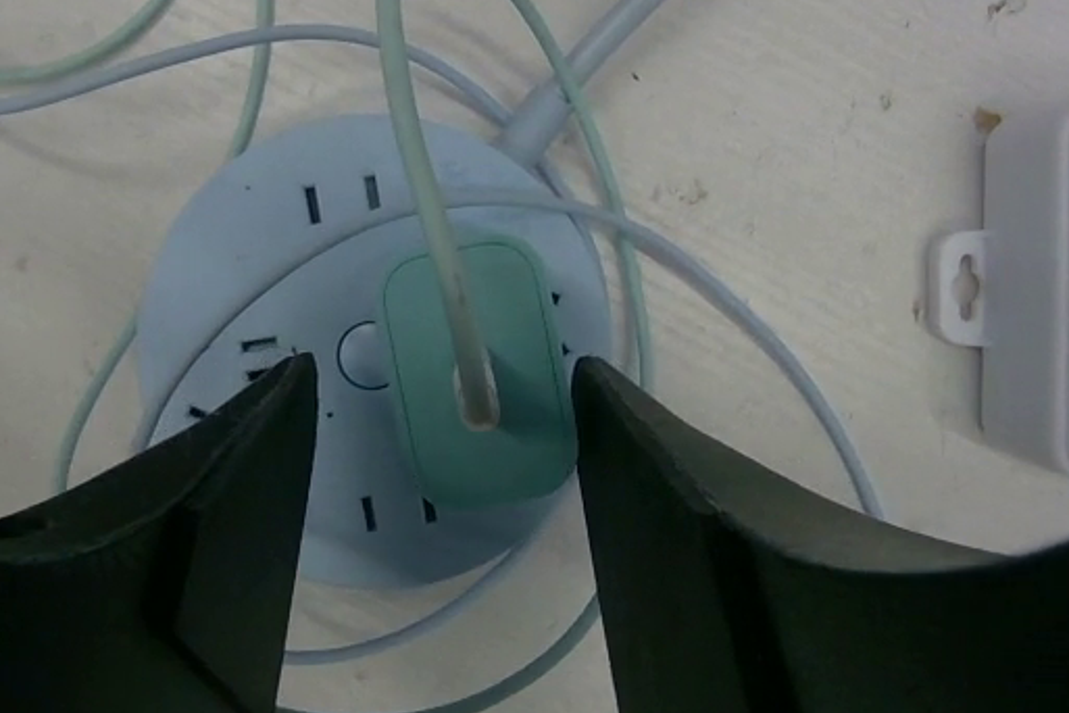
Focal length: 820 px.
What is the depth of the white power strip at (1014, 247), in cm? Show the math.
Real size ≈ 7.5 cm
Edges: (1014, 115), (1014, 453)
Size in pixels = 453 - 115 = 338 px
Distance = focal length × real size / size in pixels = 820 × 7.5 / 338 = 18.2 cm
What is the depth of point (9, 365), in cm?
20.1
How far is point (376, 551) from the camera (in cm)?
17.3
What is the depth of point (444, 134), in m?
0.169
